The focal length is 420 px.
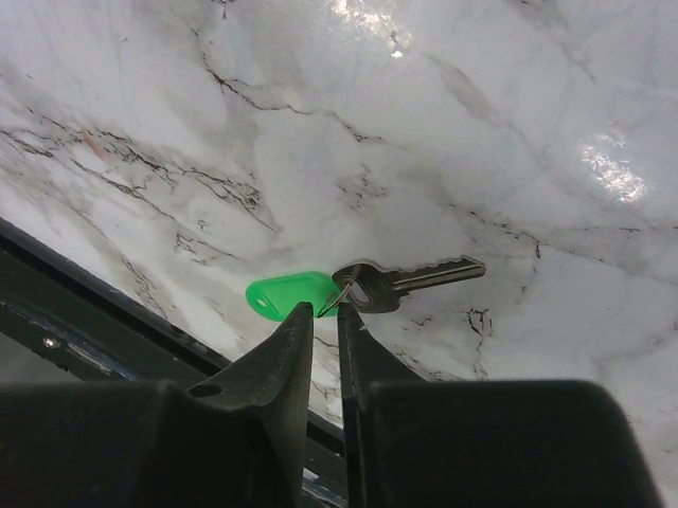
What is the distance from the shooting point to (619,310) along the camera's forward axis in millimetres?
120

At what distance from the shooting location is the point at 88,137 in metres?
0.154

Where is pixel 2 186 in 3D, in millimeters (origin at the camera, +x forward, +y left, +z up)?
(197, 163, 33)

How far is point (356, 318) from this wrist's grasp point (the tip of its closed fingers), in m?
0.026

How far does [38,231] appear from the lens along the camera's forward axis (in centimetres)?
21.2

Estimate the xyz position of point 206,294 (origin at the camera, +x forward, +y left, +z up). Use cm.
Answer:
(19.3, 6.3, -1.8)

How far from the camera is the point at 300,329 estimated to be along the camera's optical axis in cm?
11.3

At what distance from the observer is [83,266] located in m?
0.219

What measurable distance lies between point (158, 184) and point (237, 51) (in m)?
0.068

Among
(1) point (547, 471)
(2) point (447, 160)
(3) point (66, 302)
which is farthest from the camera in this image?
(3) point (66, 302)

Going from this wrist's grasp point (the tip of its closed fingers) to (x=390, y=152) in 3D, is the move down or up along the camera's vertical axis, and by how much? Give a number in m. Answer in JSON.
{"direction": "up", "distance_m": 0.048}

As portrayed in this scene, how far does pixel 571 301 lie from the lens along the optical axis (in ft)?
0.407

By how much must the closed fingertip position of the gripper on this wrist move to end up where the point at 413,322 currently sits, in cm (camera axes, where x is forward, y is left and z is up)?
(0.6, -3.3, -0.5)

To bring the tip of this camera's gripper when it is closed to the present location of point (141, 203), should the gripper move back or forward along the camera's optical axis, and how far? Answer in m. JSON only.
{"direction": "forward", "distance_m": 0.019}

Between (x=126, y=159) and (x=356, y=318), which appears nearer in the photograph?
(x=356, y=318)

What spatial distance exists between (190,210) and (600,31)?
0.137m

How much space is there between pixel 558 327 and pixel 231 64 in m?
0.127

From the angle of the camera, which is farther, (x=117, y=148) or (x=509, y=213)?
(x=117, y=148)

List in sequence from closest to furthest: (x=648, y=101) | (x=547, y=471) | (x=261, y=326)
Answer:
(x=547, y=471) → (x=648, y=101) → (x=261, y=326)

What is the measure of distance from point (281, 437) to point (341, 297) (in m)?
0.088

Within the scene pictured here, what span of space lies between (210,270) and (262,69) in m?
0.095

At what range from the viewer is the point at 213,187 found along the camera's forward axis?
148 mm

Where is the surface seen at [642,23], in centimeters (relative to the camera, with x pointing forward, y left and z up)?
(7.9, -5.8, 4.5)

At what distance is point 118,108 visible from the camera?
0.460ft

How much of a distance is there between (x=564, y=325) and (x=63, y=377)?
0.384 metres

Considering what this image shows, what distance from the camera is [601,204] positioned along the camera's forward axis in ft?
0.338

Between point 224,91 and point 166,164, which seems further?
point 166,164
